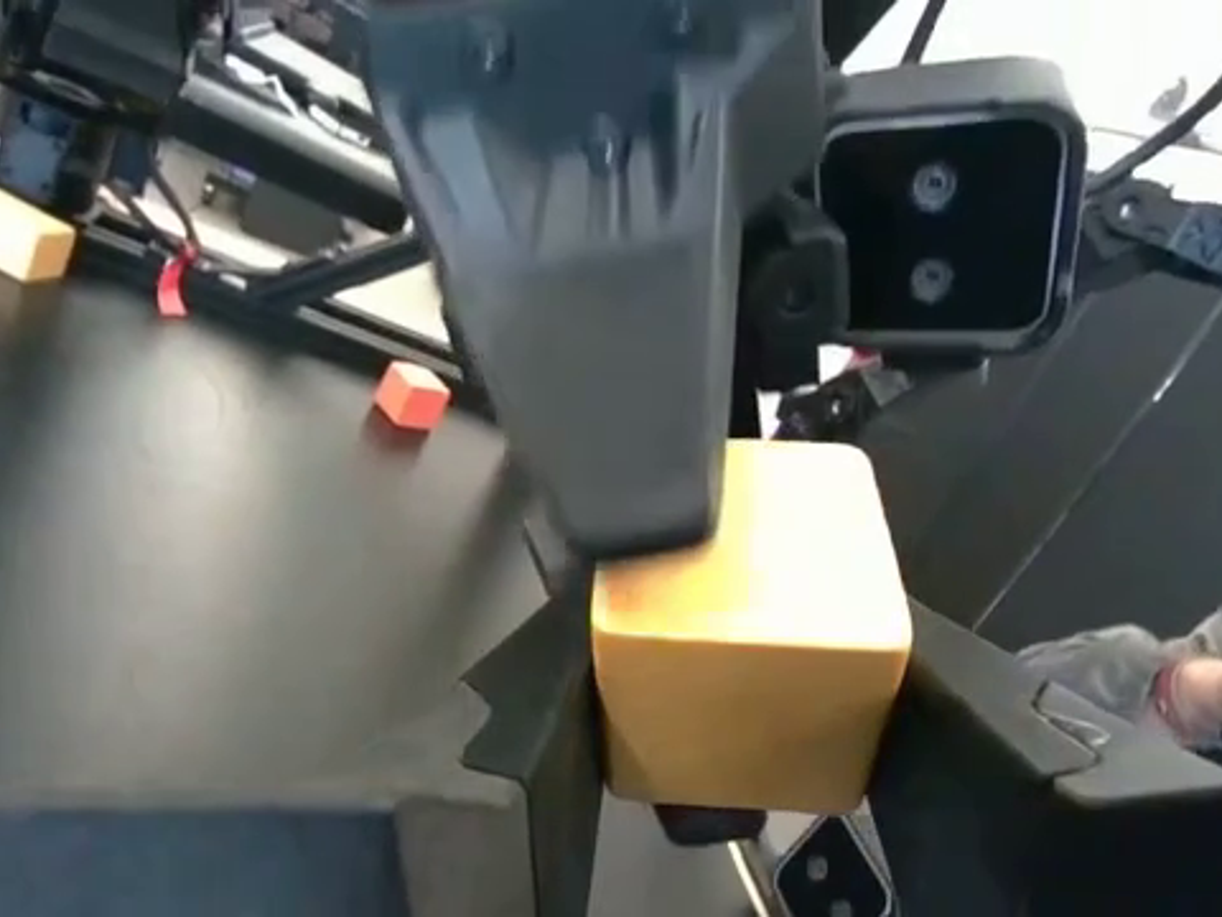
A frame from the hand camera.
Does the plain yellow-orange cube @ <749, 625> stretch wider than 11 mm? yes
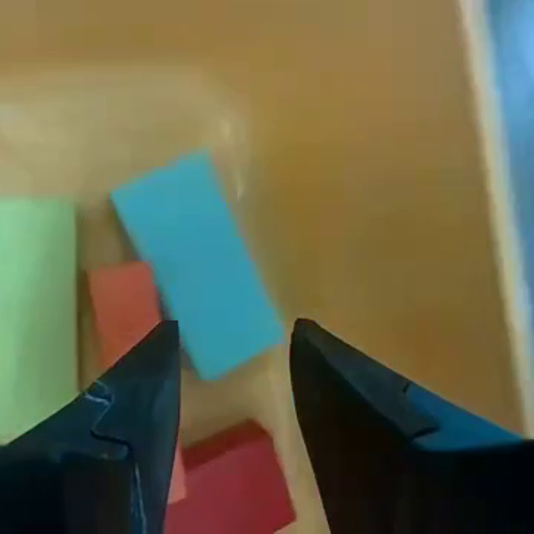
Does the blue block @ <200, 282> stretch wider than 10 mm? yes
